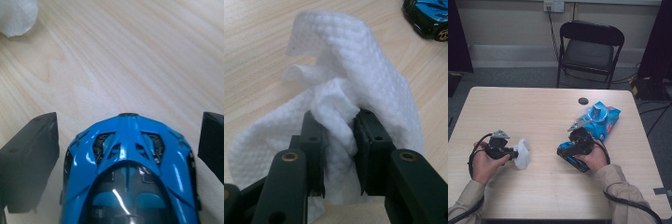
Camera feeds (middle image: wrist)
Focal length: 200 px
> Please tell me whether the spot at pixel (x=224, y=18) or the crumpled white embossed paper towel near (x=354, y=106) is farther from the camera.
The spot at pixel (x=224, y=18)
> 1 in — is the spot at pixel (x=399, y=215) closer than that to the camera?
No
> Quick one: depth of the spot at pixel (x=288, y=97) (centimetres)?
13.3 cm
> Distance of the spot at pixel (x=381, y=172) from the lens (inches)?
3.0 in
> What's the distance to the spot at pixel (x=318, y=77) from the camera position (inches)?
4.0 in
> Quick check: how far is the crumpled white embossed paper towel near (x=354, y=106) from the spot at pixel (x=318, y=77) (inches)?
1.0 in
